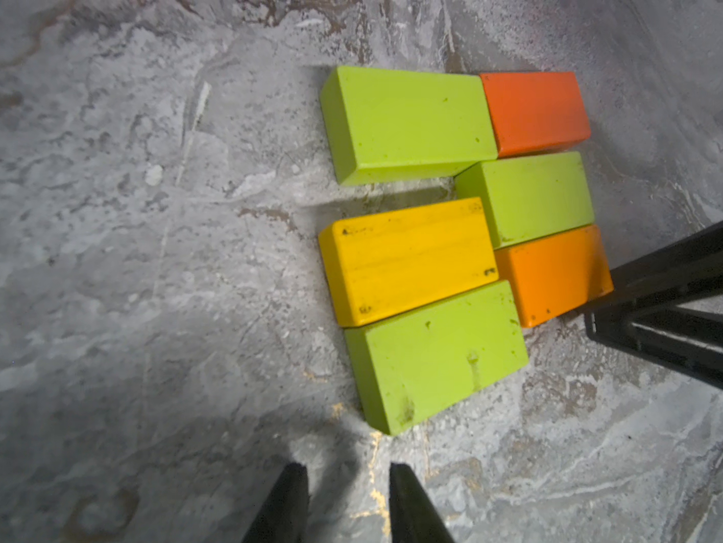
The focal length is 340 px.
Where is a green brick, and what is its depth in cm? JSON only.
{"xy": [432, 354], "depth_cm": 10.1}
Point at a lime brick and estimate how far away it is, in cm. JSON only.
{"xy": [534, 195], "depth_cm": 12.6}
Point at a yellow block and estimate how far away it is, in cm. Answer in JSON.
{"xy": [405, 258], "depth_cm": 10.1}
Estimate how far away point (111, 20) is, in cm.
8.8
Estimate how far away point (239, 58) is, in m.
0.100
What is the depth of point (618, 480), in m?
0.155
